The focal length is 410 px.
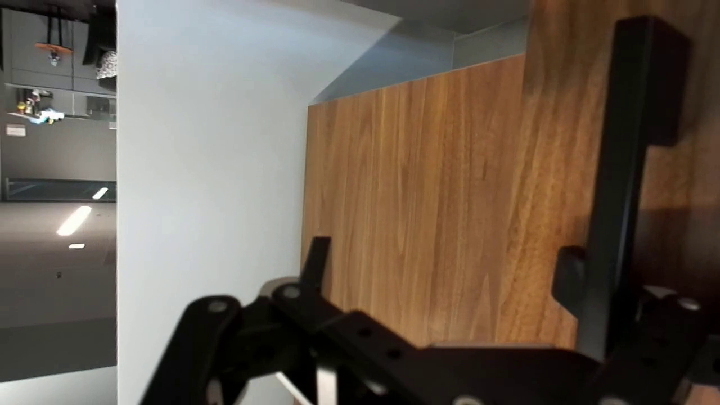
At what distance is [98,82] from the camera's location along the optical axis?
5.470m

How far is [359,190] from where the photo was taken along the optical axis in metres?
0.595

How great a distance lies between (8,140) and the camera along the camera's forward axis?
5.621 m

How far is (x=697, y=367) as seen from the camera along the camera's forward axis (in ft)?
0.369

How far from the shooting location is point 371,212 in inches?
22.08

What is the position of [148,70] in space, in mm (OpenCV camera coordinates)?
(-344, -216, 664)

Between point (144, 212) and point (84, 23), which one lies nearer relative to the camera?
point (144, 212)

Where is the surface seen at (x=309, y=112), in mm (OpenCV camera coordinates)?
(-100, -172, 773)

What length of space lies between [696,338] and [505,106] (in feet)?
0.903

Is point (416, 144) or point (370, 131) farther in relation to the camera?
point (370, 131)

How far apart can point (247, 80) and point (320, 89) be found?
0.138 metres

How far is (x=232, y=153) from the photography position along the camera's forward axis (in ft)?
2.414

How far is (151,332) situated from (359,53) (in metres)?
0.646

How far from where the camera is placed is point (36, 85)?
5317 millimetres

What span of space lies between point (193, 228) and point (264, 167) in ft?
0.541

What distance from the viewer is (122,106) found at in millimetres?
656

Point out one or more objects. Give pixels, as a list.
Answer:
- black handle (619,162)

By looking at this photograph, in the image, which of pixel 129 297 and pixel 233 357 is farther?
pixel 129 297
